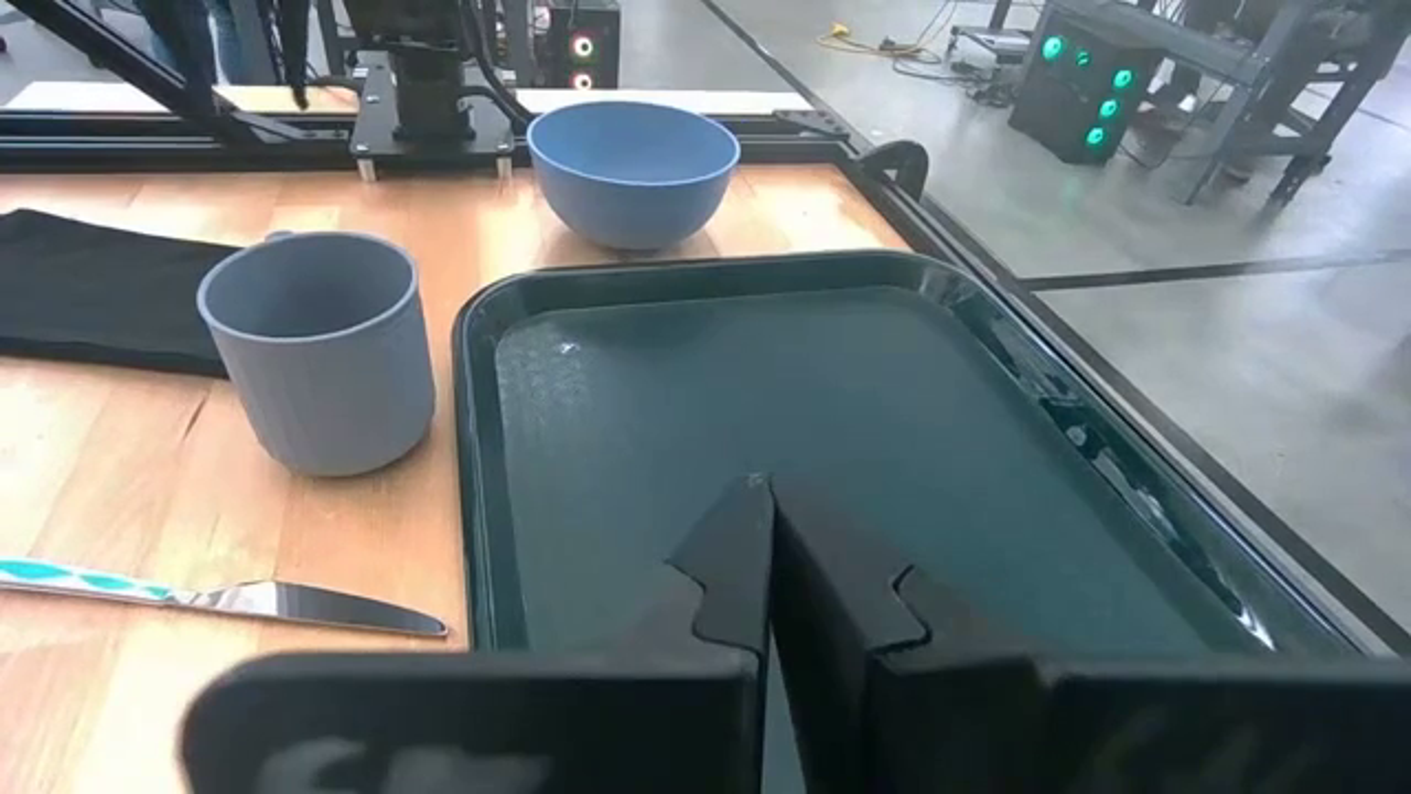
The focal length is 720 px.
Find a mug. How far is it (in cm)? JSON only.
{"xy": [320, 349], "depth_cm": 28.1}
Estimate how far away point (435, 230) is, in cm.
51.7
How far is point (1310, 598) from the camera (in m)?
0.307
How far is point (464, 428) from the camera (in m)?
0.340
